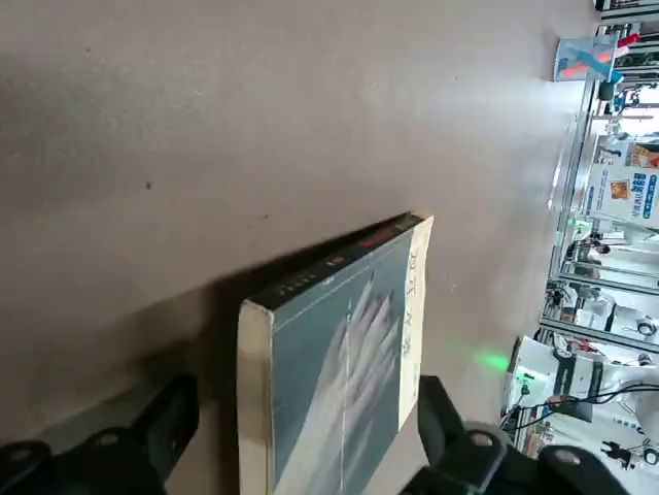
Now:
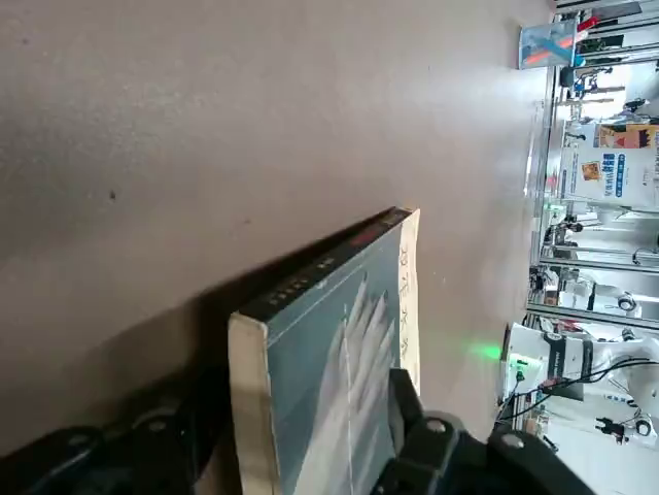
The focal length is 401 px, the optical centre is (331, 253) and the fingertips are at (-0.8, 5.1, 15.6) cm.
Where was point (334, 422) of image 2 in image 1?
[329, 410]
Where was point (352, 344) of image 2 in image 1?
[354, 339]
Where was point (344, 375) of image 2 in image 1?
[343, 367]
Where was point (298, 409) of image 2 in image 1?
[295, 394]
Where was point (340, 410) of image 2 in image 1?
[336, 400]
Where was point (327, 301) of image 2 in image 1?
[333, 297]
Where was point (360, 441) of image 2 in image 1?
[354, 432]
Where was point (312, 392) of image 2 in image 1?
[311, 379]
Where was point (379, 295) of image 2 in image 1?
[385, 295]
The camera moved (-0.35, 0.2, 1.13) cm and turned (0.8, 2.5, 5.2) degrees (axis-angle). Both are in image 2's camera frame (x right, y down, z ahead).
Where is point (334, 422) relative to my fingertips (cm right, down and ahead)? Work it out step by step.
Same point in image 1: (329, 410)
Lens distortion: small
Without the rotation = (329, 410) rotated by (-0.8, -2.5, -5.2) degrees = (326, 417)
Disparity in x = 326 − 334 = -8 px, too small to triangulate
Depth by eye ≈ 17.5 cm
Right of the camera = (x − centre x) × depth / focal length = (334 − 331) × 17.5 / 401 = 0.1 cm
Down from the camera = (y − centre y) × depth / focal length = (422 − 253) × 17.5 / 401 = 7.4 cm
Offset = (right, down, depth) − fingertips = (0.1, 7.4, 17.5) − (-0.8, 5.1, 15.6) = (0.9, 2.3, 1.9) cm
Between the fingers? no
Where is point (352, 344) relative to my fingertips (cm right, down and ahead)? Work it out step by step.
Same point in image 1: (354, 339)
Lens distortion: small
Without the rotation = (354, 339) rotated by (-0.8, -2.5, -5.2) degrees = (345, 343)
Disparity in x = 345 − 352 = -7 px, too small to triangulate
Depth by eye ≈ 19.0 cm
Right of the camera = (x − centre x) × depth / focal length = (352 − 331) × 19.0 / 401 = 1.0 cm
Down from the camera = (y − centre y) × depth / focal length = (344 − 253) × 19.0 / 401 = 4.3 cm
Offset = (right, down, depth) − fingertips = (1.0, 4.3, 19.0) − (-0.8, 5.1, 15.6) = (1.8, -0.8, 3.4) cm
Between the fingers? no
